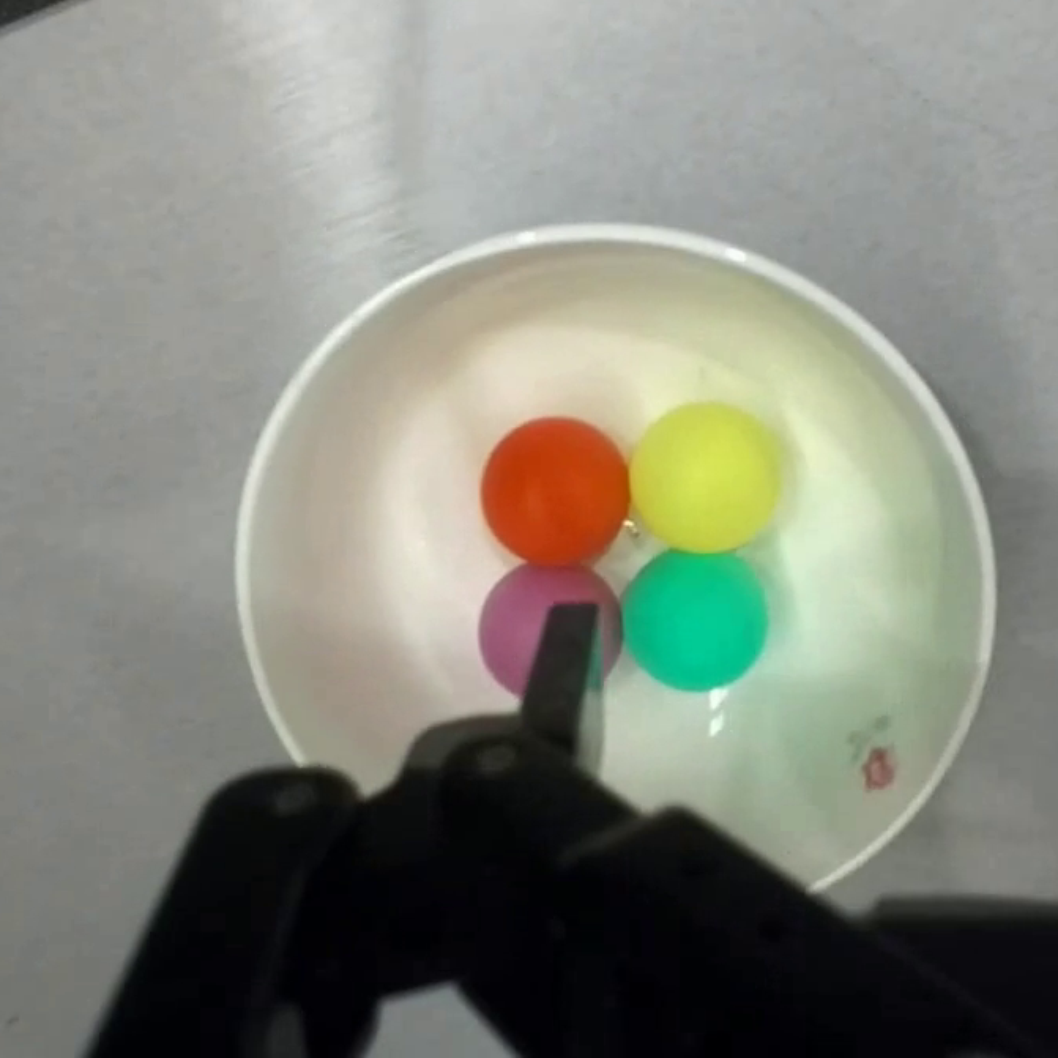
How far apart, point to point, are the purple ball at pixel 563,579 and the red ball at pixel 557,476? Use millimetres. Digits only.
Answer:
28
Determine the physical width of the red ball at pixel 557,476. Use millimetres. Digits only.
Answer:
38
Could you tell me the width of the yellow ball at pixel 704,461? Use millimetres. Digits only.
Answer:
39
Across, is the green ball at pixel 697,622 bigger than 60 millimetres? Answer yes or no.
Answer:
no
